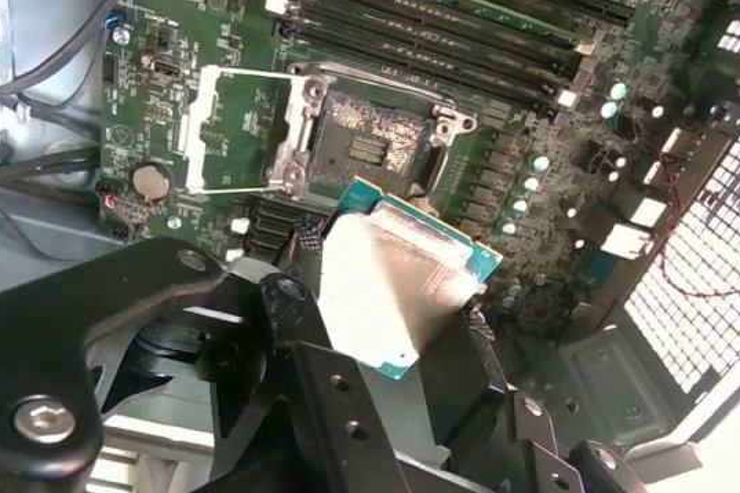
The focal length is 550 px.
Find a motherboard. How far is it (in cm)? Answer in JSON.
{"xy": [496, 113], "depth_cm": 28.8}
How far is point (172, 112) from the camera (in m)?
0.29
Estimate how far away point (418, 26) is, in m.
0.26
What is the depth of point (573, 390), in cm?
29.7
